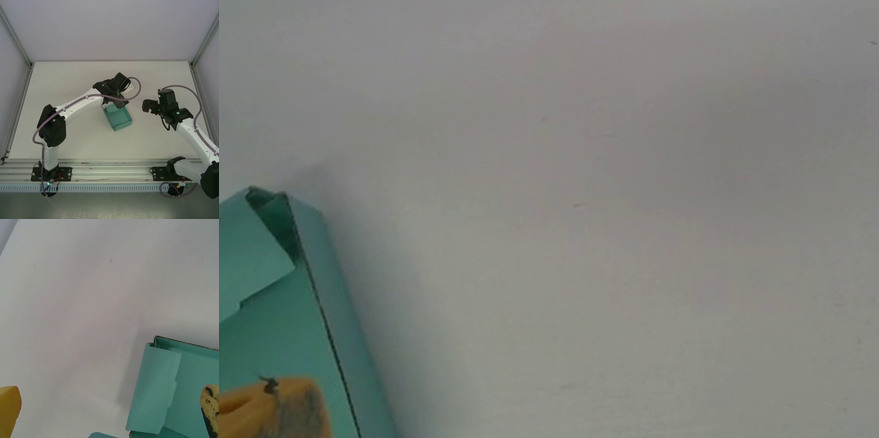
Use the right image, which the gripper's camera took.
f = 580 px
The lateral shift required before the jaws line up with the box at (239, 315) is 7.3 in left.
